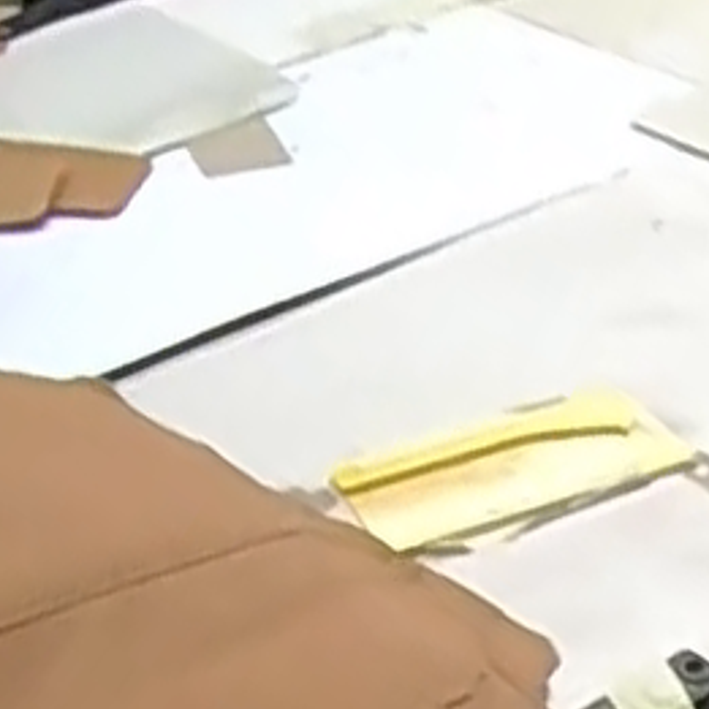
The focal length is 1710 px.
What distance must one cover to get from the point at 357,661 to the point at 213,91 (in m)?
0.568

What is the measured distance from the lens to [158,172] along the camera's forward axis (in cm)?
97.4

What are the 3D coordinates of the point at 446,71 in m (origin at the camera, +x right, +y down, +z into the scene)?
(0.057, -0.175, 1.075)

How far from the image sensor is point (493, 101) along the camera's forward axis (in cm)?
103.6

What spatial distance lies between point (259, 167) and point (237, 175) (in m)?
0.017

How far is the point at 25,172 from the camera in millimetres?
957

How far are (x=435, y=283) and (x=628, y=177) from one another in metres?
0.164

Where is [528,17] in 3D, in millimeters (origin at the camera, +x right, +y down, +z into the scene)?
(113, -219, 1136)

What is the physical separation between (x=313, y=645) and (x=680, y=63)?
589 millimetres

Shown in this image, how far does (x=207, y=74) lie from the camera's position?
109.4 centimetres

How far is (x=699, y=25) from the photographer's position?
3.610ft

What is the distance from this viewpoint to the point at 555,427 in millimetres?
741

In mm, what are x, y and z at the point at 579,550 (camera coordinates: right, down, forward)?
(89, 77, 676)

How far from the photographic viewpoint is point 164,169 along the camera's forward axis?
0.979 metres

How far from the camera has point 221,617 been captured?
0.577m

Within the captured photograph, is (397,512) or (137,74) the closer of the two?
(397,512)

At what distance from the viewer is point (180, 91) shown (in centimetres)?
107.4

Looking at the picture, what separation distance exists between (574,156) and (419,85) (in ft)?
0.429

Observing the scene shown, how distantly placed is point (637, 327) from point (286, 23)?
16.73 inches
